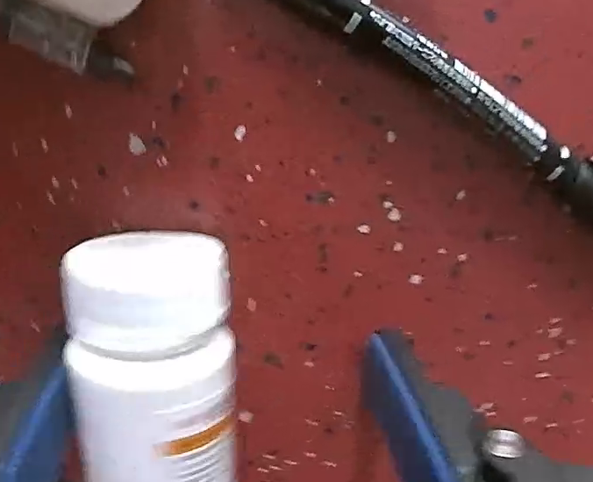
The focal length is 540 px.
The surface at (x=577, y=210) has a depth from the camera of 11.5 cm.
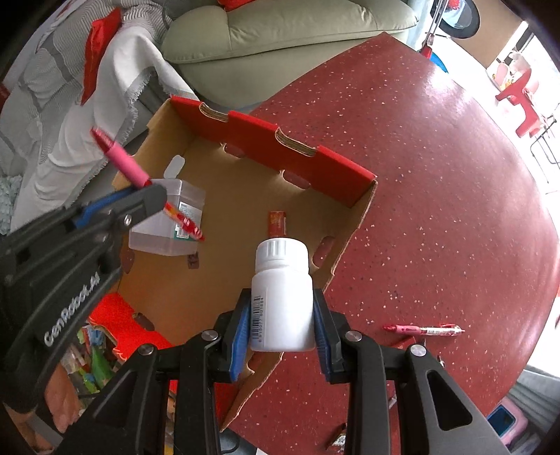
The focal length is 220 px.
The surface at (x=446, y=244) has a depth from the camera of 22.1 cm.
